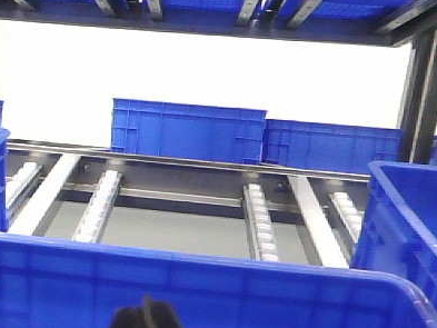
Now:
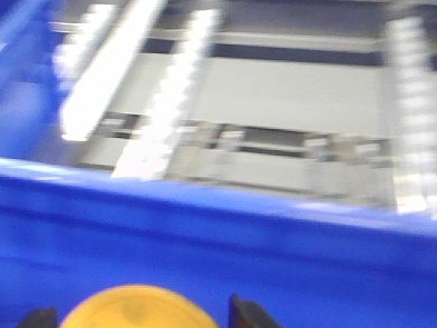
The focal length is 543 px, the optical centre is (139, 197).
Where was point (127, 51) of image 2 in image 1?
[51, 197]
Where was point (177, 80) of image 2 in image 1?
[93, 216]
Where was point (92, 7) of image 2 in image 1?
[23, 164]
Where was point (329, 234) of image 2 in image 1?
[200, 271]
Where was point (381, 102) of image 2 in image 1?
[242, 239]
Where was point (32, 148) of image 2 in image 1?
out of view
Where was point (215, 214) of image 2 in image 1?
[132, 260]
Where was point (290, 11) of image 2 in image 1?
[174, 175]
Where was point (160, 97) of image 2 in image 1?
[79, 226]
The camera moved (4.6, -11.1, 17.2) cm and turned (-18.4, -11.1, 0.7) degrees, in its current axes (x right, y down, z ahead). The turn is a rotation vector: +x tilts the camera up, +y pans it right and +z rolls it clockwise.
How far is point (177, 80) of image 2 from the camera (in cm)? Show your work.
Same point in image 1: (93, 216)
Lens distortion: small
With the camera's turn undone = (93, 216) rotated by (18.4, 11.1, -0.7) degrees = (199, 36)
Shift in y = 36 - 80 = -44 px
Pixels from centre = 36 - 197 = -161 px
Depth = (focal length * move down - pixels from centre * move ahead) / shift = (543 * (-11.1) - (-161) * 17.2) / (-44) = (-6027.3 - (-2769.2)) / (-44) = -3258.1 / (-44) = 74.0 cm
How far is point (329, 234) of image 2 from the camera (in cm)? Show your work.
Same point in image 1: (200, 271)
Lens distortion: small
With the camera's turn undone = (200, 271) rotated by (18.4, 11.1, -0.7) degrees = (312, 92)
Shift in y = 92 - 234 = -142 px
Pixels from centre = 92 - 197 = -105 px
Depth = (focal length * move down - pixels from centre * move ahead) / shift = (543 * (-11.1) - (-105) * 17.2) / (-142) = (-6027.3 - (-1806)) / (-142) = -4221.3 / (-142) = 29.7 cm
